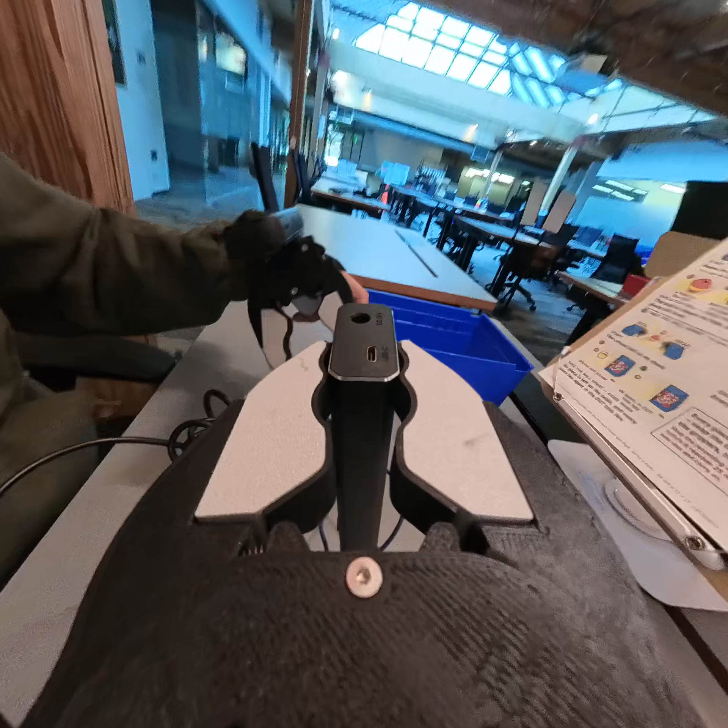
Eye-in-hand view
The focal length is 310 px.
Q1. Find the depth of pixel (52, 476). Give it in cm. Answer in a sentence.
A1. That's 27.3 cm.

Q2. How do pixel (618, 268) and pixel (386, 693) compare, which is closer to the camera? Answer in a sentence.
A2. Pixel (386, 693) is in front.

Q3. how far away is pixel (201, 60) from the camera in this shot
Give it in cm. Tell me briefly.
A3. 423.2 cm from the camera.

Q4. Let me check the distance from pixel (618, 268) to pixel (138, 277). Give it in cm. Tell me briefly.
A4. Estimated: 486.4 cm.

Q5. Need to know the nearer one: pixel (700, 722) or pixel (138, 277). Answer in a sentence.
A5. Pixel (700, 722) is closest.

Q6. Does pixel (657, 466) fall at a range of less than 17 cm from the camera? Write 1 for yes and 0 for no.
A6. 0

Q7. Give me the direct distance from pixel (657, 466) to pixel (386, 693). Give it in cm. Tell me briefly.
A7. 40.3 cm

